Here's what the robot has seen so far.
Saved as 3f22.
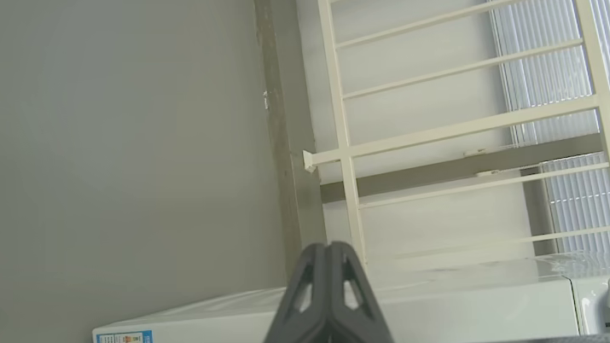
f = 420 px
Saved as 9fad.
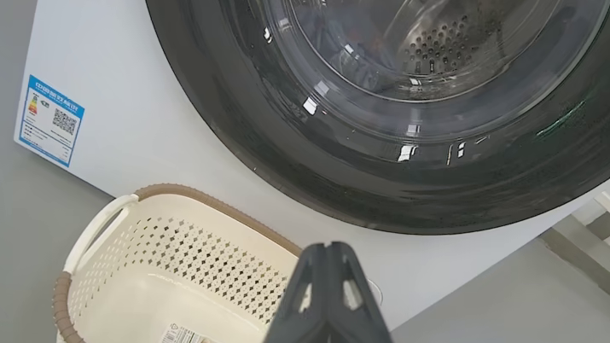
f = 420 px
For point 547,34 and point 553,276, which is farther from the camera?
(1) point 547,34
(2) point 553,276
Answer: (2)
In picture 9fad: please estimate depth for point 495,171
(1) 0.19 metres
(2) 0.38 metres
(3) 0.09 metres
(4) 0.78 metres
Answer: (2)
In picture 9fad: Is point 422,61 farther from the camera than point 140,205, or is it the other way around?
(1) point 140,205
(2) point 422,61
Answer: (1)
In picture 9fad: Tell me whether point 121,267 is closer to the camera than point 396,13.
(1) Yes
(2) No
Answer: (2)
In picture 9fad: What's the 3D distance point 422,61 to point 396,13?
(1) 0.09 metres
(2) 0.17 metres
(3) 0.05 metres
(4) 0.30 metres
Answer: (3)
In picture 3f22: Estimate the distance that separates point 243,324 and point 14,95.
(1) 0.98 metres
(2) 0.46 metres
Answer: (2)
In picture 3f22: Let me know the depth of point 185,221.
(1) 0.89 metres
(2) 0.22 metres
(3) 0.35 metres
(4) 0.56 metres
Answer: (1)
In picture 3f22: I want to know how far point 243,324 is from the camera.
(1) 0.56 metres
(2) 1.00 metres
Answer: (1)
